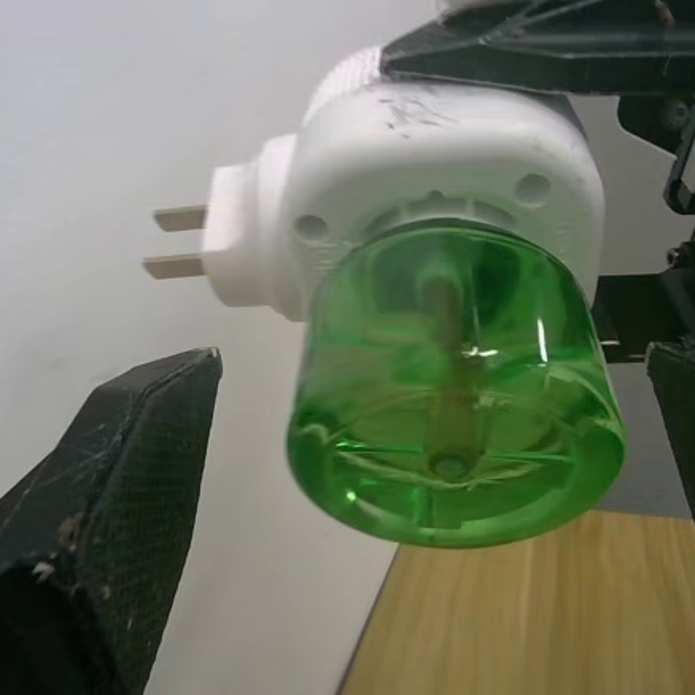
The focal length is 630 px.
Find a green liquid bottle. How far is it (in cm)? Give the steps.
Pixel: (457, 420)
Endpoints: (455, 221), (455, 546)
Span in pixels = 546 - 221 = 325 px
True span ≈ 4.8 cm
Depth = focal length × true span / span in pixels = 630 × 4.8 / 325 = 9.3 cm
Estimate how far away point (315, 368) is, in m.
0.091
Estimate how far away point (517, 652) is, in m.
0.388
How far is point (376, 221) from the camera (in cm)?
9.9
